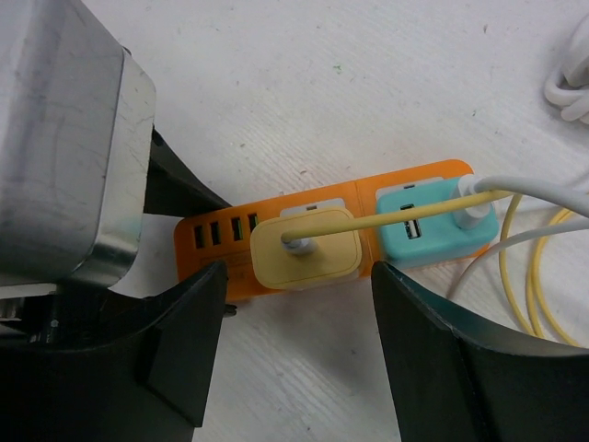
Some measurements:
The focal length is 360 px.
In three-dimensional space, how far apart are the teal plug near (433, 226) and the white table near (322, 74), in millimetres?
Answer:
144
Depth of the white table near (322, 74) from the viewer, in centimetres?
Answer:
22.9
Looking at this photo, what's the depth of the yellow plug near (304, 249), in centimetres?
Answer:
13.3
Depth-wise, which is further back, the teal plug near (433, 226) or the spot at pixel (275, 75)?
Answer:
spot at pixel (275, 75)
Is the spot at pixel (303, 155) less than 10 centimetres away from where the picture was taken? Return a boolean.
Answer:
false
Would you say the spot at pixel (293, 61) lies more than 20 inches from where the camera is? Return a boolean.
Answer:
false
